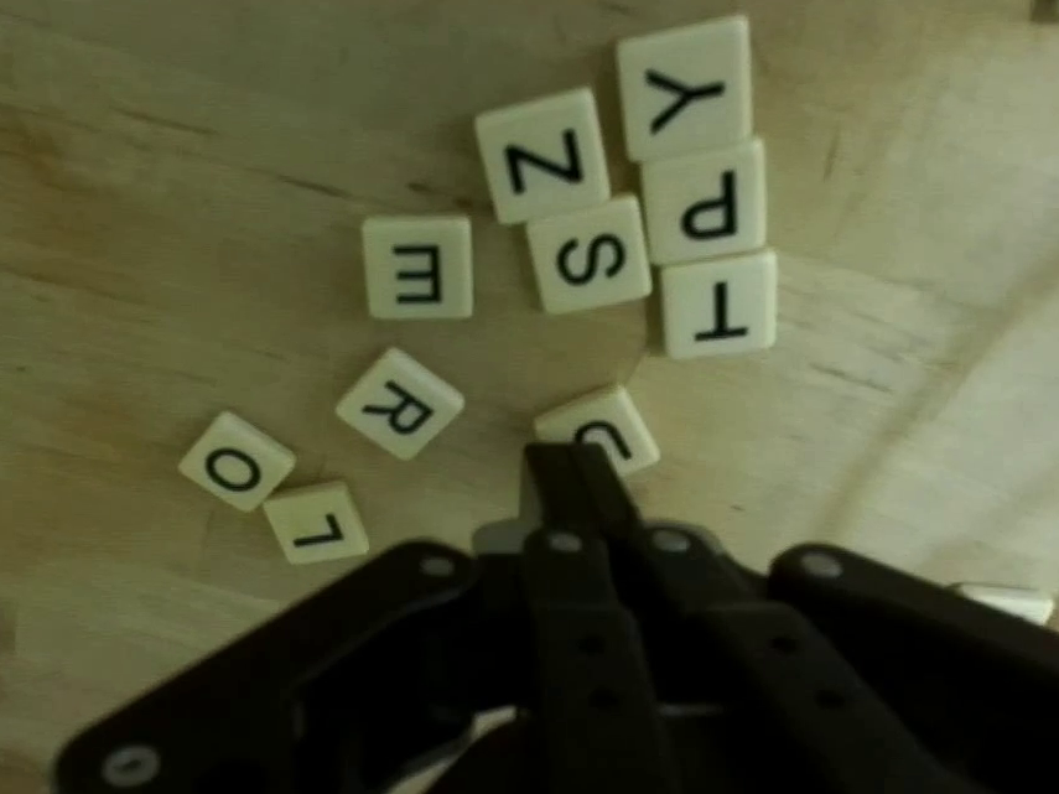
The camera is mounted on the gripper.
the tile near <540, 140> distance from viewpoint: 14.4 centimeters
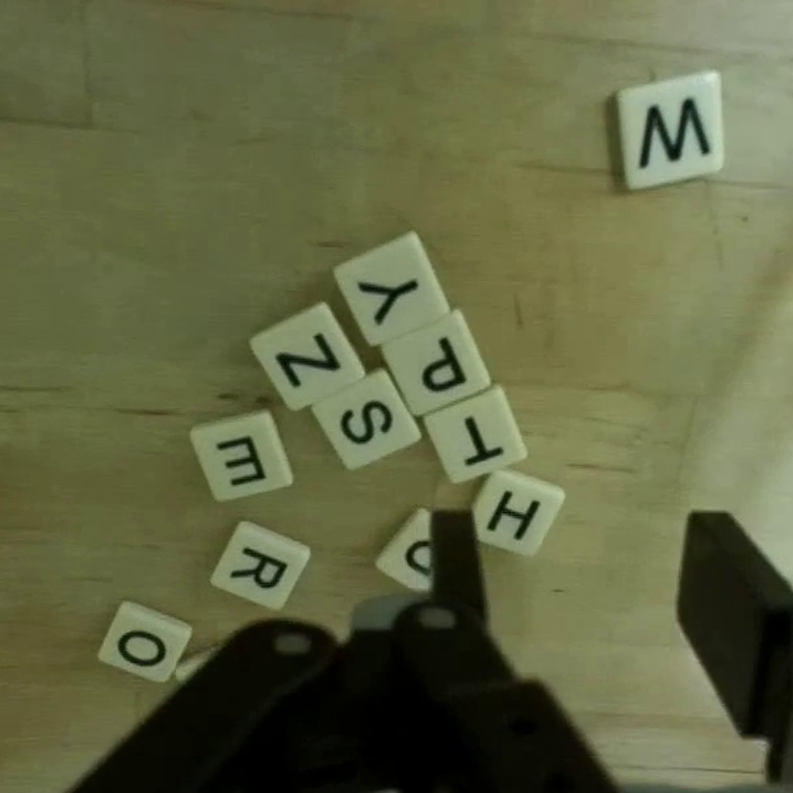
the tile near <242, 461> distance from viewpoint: 21.6 centimeters
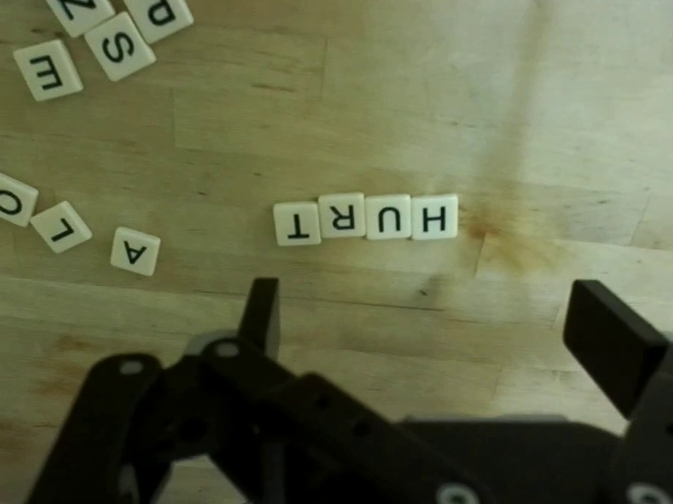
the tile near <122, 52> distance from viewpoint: 19.1 centimeters
